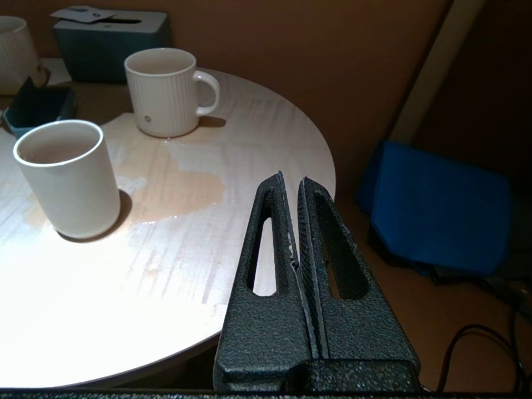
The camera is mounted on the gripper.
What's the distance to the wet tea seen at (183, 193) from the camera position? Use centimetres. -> 42.1cm.
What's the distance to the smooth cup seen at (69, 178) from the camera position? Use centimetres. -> 30.4cm.
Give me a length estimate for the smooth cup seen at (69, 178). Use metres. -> 0.116m.
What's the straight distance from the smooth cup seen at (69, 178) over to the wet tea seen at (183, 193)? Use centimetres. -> 13.7cm.
